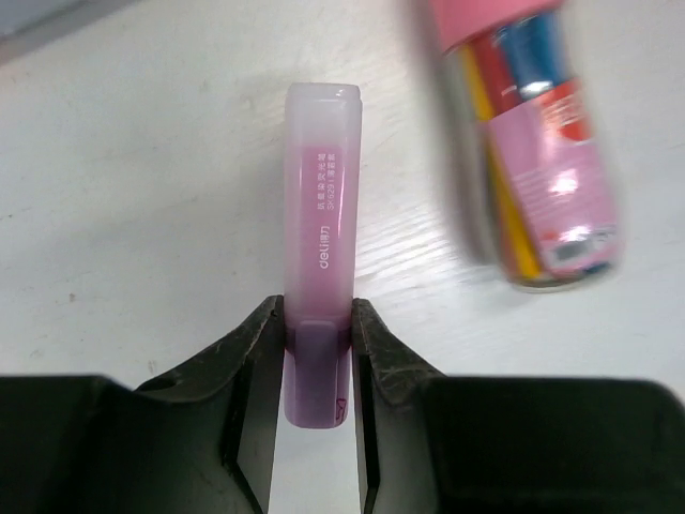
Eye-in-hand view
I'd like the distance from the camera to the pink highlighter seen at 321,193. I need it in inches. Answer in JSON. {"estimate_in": 5.1}
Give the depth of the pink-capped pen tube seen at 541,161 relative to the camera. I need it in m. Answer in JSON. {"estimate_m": 0.143}
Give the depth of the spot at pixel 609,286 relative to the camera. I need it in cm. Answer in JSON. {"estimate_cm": 20.2}
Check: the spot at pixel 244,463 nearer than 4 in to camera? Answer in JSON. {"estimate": true}
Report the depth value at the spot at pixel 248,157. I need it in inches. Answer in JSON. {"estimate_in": 6.8}
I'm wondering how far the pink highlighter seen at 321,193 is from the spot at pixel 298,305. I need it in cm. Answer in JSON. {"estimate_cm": 3.8}
